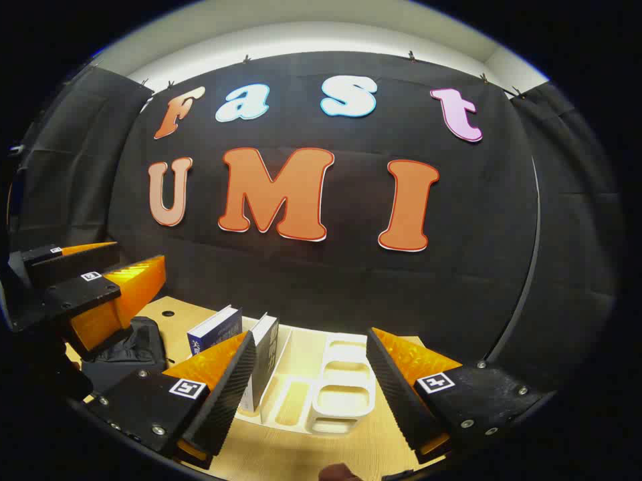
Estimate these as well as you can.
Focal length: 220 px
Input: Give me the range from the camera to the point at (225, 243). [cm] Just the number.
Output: 74.0
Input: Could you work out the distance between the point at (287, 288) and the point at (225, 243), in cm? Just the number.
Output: 30.2
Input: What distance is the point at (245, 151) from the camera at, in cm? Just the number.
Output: 65.7
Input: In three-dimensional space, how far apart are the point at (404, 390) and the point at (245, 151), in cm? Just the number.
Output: 78.9
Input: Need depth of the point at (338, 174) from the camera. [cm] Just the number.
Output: 62.3
